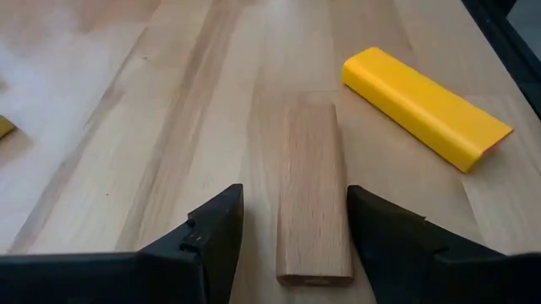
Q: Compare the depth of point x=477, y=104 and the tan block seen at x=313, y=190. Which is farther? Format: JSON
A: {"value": "point x=477, y=104"}
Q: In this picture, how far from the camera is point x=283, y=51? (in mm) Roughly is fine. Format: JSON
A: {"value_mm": 177}
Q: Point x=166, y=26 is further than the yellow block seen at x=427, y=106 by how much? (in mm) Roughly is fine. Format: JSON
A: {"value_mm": 88}
